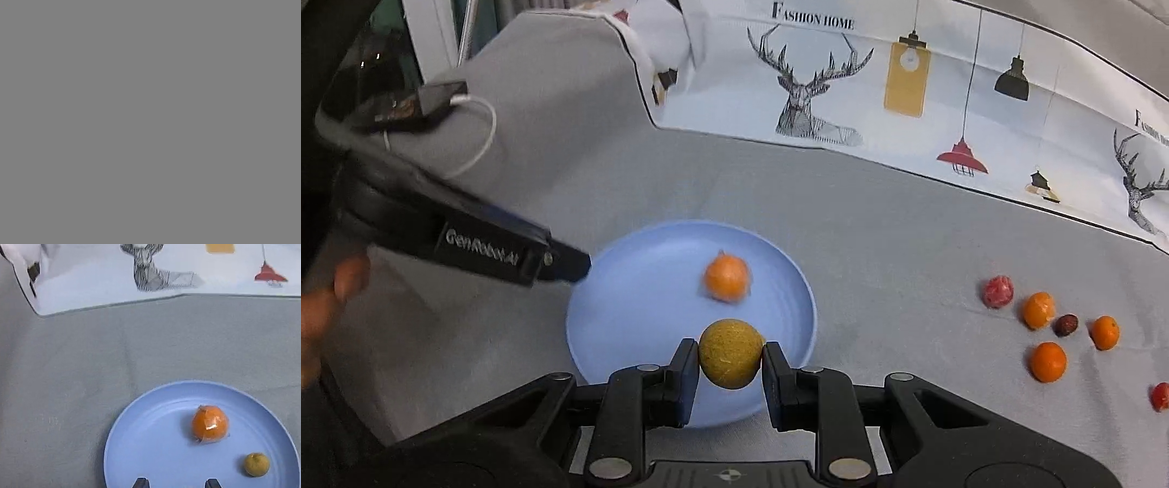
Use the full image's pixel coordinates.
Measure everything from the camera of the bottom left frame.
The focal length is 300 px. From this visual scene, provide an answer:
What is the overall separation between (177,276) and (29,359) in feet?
1.011

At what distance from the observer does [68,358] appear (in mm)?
385

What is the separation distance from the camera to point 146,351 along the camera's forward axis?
0.402 meters

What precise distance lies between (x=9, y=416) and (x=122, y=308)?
0.250 meters

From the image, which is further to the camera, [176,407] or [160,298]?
[160,298]

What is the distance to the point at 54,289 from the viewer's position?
0.482 m

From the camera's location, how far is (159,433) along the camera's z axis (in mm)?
307

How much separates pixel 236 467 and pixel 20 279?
0.384 metres

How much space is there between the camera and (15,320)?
36.4cm

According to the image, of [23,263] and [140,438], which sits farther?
[23,263]

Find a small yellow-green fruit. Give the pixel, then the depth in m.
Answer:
(257,465), 0.270 m

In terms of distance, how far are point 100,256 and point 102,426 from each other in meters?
0.340

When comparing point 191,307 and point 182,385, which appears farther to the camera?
point 191,307

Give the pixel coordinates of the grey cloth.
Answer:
(69,356)

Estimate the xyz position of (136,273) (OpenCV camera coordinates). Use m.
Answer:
(-0.028, -0.172, 0.525)

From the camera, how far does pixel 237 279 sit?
54.7cm

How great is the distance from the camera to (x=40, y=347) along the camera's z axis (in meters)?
0.392

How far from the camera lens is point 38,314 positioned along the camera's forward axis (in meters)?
0.443

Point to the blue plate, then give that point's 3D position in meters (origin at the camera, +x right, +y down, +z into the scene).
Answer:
(140, 443), at (-0.011, 0.080, 0.296)

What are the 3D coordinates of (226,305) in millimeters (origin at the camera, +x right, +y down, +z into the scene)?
(127, -105, 484)
